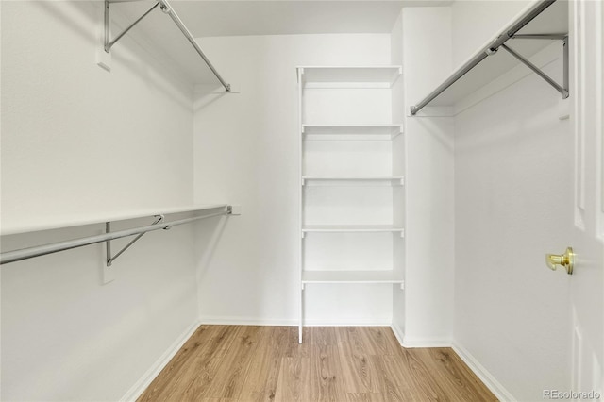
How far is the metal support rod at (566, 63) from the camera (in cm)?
103.8
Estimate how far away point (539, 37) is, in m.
0.968
